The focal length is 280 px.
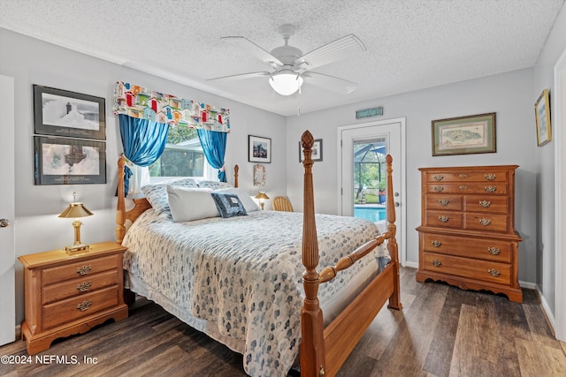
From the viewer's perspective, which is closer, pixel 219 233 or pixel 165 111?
pixel 219 233

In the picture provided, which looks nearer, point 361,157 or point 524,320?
point 524,320

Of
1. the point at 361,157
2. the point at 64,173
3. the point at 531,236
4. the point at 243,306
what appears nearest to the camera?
the point at 243,306

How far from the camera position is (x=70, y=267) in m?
2.19

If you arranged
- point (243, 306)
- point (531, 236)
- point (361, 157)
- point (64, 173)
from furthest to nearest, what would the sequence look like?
point (361, 157) > point (531, 236) > point (64, 173) > point (243, 306)

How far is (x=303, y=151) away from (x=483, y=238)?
2682 mm

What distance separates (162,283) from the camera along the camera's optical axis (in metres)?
2.16

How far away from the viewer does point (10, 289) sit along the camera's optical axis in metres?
2.16

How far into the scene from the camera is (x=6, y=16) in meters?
2.07

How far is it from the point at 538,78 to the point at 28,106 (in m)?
4.81

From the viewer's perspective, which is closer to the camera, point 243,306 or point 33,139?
point 243,306

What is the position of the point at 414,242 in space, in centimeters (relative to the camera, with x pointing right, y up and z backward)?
(183, -75, -387)

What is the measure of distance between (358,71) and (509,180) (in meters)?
1.93

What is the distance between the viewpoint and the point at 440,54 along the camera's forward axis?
271cm

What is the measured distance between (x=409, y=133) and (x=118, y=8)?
354 centimetres

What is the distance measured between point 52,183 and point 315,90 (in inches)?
122

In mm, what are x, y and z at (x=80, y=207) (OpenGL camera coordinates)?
(-1729, -158, -2365)

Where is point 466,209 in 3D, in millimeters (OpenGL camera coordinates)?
(2021, -234, -3059)

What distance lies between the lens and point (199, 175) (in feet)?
12.6

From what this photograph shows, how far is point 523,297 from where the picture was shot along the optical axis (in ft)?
9.41

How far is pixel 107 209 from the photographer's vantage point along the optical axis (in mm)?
2811

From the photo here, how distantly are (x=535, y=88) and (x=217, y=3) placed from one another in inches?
132

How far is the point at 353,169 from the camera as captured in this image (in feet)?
14.7
